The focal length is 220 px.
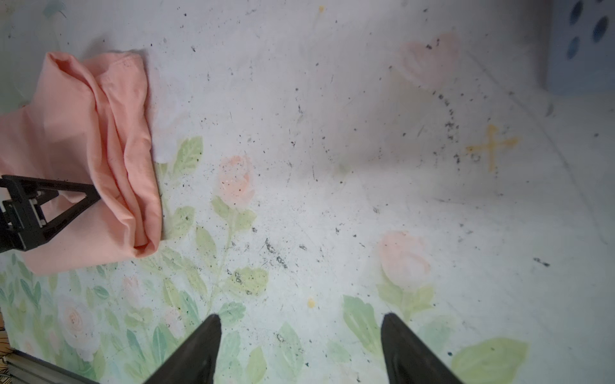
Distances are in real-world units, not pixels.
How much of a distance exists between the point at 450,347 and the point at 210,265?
22.4cm

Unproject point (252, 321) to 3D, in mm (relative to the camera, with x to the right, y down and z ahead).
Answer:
(-51, 114, 221)

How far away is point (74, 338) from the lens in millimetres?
363

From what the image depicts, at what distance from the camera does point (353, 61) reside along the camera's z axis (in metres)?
0.158

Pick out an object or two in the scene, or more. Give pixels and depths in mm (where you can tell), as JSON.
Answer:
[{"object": "light blue perforated basket", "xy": [582, 50]}, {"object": "T-shirt", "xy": [83, 133], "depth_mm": 254}]

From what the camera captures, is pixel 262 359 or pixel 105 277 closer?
pixel 262 359

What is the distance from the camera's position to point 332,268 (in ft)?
0.602

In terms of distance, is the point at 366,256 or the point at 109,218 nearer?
the point at 366,256

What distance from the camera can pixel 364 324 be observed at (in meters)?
0.180

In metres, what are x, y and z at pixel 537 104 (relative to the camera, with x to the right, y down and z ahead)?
(0.138, -0.054, 0.127)

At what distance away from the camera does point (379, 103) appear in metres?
0.156

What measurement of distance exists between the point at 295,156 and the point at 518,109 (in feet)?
0.482

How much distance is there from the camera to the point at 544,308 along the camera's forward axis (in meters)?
0.137

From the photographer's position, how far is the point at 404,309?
0.549ft

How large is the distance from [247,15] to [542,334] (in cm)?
30.9

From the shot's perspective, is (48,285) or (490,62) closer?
(490,62)

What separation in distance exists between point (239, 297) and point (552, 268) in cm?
24.4

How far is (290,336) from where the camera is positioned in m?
0.208
